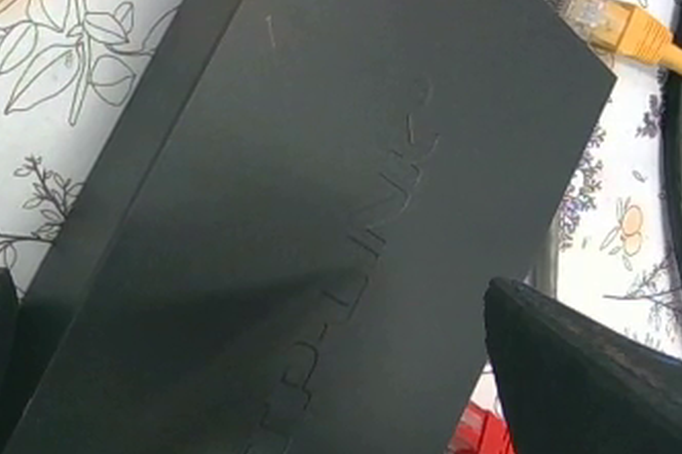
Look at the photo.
Swinging the camera right or left: which one points it more at the yellow plug located at 611,25? -> Right.
If the camera rolled a half turn around its lens axis, which side of the image would the yellow plug located at 611,25 be on, right or left? -> Left.
